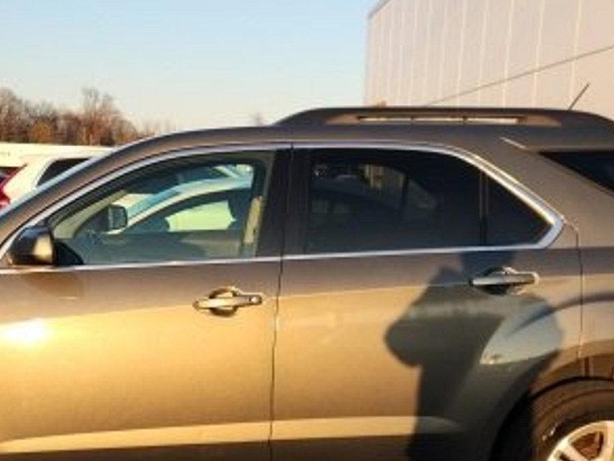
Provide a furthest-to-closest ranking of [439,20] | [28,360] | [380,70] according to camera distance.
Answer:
[380,70]
[439,20]
[28,360]

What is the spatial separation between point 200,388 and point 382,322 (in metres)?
0.78

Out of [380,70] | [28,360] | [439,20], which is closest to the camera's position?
[28,360]

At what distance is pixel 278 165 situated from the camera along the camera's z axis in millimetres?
3880

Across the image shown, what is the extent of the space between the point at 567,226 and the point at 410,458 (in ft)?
3.81

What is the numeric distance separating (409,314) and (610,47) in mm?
8583

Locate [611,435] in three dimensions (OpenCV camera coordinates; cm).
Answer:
(127, 86, 380)

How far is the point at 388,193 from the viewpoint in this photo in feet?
12.7

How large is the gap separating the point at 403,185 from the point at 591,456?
1.39 meters

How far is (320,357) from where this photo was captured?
3634mm

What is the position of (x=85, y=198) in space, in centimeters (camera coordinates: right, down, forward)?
(-92, -13, 377)

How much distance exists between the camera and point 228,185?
3964 millimetres

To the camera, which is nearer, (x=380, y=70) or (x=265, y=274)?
(x=265, y=274)

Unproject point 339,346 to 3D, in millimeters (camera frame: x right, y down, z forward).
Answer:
(129, 467, 3641)

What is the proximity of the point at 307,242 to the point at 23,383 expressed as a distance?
4.18 feet

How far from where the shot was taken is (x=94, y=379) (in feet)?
11.5

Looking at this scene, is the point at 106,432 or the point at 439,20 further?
the point at 439,20

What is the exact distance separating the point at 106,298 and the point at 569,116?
85.9 inches

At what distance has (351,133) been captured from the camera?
3966 mm

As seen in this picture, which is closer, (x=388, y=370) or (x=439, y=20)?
(x=388, y=370)

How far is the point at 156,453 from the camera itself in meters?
3.57

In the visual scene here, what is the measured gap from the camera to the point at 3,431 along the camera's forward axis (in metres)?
3.49

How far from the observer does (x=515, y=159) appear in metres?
3.94
